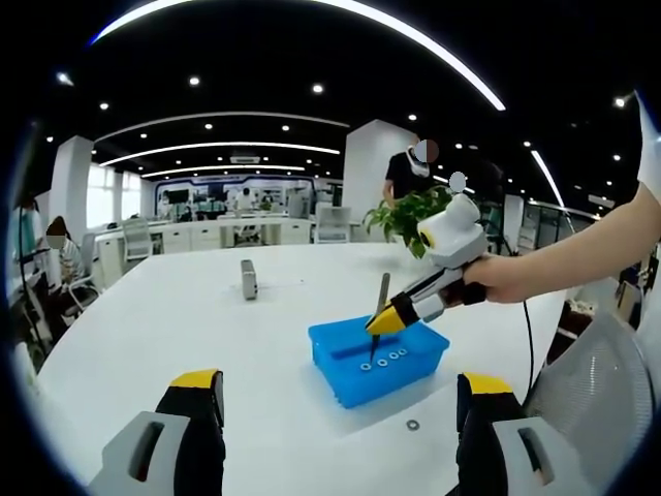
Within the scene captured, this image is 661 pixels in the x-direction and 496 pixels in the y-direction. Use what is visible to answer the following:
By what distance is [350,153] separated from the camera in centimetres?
357.0

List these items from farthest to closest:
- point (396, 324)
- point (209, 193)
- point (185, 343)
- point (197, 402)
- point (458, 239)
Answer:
point (209, 193) → point (185, 343) → point (396, 324) → point (458, 239) → point (197, 402)

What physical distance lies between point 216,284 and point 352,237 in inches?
112.15

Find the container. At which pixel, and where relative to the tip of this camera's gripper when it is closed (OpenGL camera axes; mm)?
(351, 386), offset (5, -61, -84)

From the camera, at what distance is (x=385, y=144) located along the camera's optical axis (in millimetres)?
2956

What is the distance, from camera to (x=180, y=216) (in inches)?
162.99

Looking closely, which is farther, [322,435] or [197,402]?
[322,435]

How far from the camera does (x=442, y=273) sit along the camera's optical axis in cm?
26.1

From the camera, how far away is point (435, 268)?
27.8 cm

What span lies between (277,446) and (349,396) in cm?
9.6

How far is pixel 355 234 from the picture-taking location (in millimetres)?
3272

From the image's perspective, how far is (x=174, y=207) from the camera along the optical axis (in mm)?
3982

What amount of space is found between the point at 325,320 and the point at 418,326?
18.0cm

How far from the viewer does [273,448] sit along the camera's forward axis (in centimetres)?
15.1

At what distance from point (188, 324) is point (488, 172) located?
2.399 metres

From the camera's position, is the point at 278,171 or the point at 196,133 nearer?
the point at 196,133

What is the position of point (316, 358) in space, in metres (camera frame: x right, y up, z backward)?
(-0.036, -0.117, -0.271)

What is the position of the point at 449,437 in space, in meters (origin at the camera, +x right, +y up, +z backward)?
(0.116, -0.183, -0.164)
